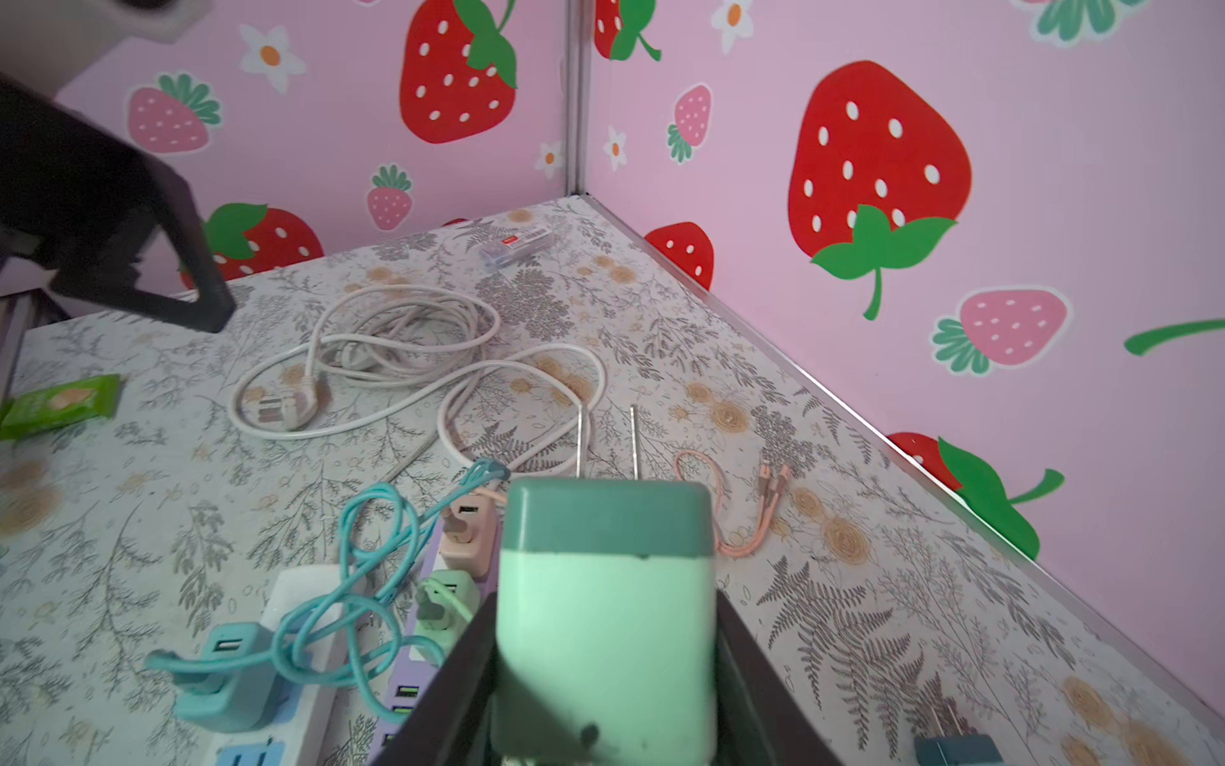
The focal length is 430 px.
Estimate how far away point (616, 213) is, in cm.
76.3
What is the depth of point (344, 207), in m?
0.64
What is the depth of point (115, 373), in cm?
42.9
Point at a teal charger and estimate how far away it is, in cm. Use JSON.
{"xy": [606, 581], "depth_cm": 7.8}
